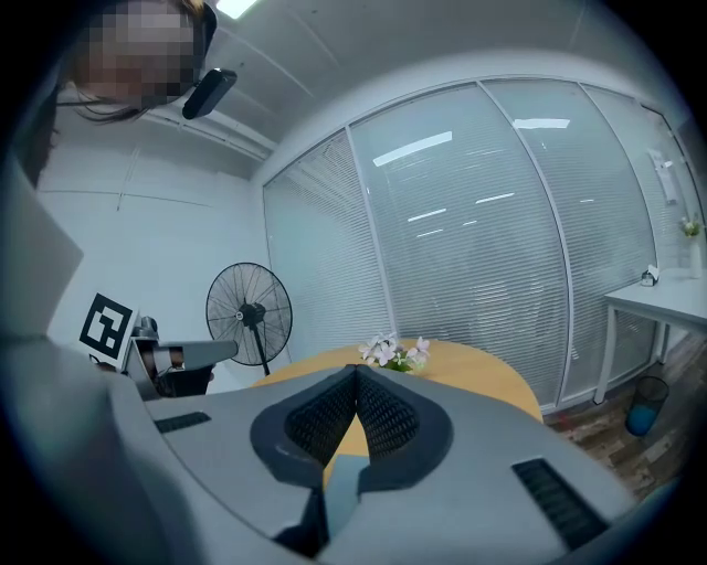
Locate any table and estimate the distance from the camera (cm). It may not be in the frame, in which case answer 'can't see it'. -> (x=486, y=370), 42.2 cm
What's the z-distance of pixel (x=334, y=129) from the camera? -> 110.4 cm.
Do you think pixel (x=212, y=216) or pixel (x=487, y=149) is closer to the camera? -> Pixel (x=487, y=149).
